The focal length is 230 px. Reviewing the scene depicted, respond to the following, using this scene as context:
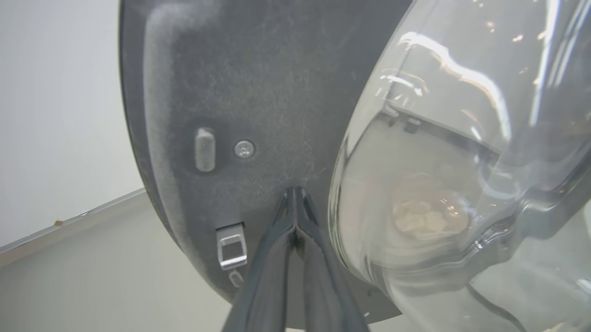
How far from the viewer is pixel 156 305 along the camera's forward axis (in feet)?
1.513

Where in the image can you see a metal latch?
[230,246]

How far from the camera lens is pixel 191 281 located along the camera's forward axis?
0.501 meters

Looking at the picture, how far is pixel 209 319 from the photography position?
457mm

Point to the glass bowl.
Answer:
[461,138]
